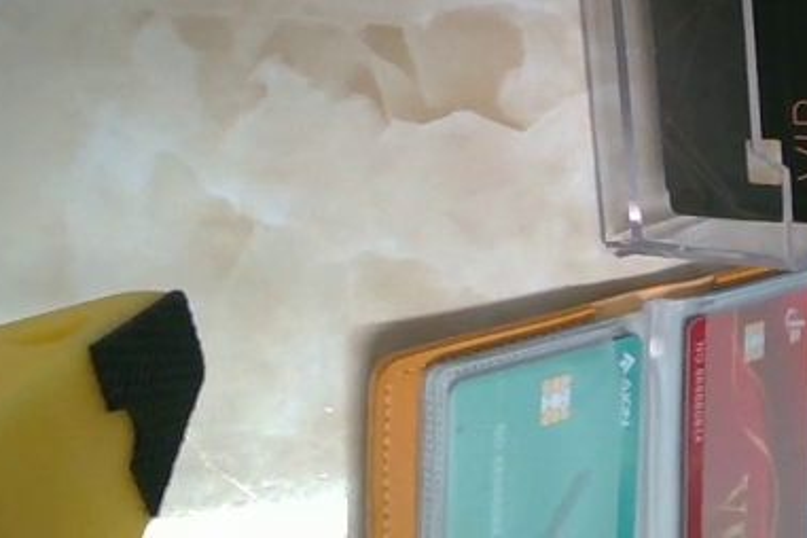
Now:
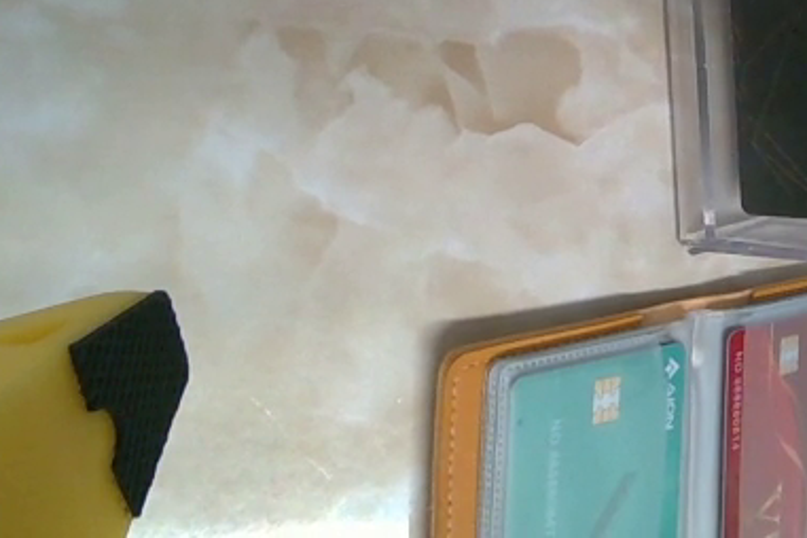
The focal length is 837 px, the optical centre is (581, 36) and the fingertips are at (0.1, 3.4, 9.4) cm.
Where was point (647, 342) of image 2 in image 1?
[599, 336]
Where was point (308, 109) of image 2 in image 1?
[214, 104]
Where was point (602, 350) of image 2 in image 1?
[550, 348]
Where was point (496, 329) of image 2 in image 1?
[434, 331]
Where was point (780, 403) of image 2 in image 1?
[745, 392]
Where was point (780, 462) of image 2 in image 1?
[746, 452]
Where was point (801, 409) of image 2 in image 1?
[768, 397]
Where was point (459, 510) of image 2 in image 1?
[397, 522]
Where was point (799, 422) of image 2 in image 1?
[766, 410]
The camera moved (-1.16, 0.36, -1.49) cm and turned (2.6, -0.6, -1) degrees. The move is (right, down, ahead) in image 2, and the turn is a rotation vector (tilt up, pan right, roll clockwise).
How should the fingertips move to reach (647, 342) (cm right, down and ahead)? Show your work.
Match in image 1: (599, 336)
Lens distortion: small
Corrected for the turn = (599, 336) rotated by (-2.6, 0.6, 1) degrees = (602, 380)
Parallax in x = 602 - 647 = -45 px
Pixels from centre = 602 - 581 = 21 px
Depth = (focal length · move right - pixels from centre · move ahead) / parallax = (837 · (-1.16) - 21 · (-1.49)) / (-45) = (-970.92 - (-31.29)) / (-45) = -939.63 / (-45) = 20.9 cm
Right of the camera = (x - centre x) · depth / focal length = (647 - 581) · 20.9 / 837 = 1.6 cm
Down from the camera = (y - centre y) · depth / focal length = (342 - 36) · 20.9 / 837 = 7.6 cm
Offset = (right, down, depth) - fingertips = (1.6, 7.6, 20.9) - (0.1, 3.4, 9.4) = (1.5, 4.2, 11.5) cm
Would the fingertips close on that exact spot? no
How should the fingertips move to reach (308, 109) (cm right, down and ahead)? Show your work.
Match in image 1: (214, 104)
Lens distortion: small
Corrected for the turn = (214, 104) rotated by (-2.6, 0.6, 1) degrees = (221, 136)
Parallax in x = 221 - 308 = -87 px
Pixels from centre = 221 - 581 = -360 px
Depth = (focal length · move right - pixels from centre · move ahead) / parallax = (837 · (-1.16) - (-360) · (-1.49)) / (-87) = (-970.92 - 536.4) / (-87) = -1507.32 / (-87) = 17.3 cm
Right of the camera = (x - centre x) · depth / focal length = (308 - 581) · 17.3 / 837 = -5.6 cm
Down from the camera = (y - centre y) · depth / focal length = (109 - 36) · 17.3 / 837 = 1.5 cm
Offset = (right, down, depth) - fingertips = (-5.6, 1.5, 17.3) - (0.1, 3.4, 9.4) = (-5.7, -1.9, 7.9) cm
Would the fingertips close on that exact spot? no
